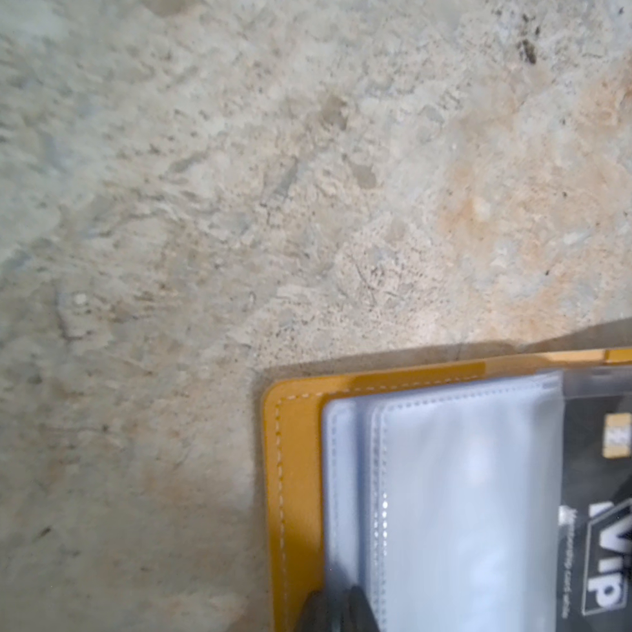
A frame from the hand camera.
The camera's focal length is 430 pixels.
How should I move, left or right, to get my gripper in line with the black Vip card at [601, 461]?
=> right
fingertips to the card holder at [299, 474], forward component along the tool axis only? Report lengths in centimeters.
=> 0.6
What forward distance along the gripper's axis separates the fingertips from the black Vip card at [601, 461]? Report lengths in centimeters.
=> 3.0
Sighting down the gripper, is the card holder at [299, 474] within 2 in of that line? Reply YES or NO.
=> YES
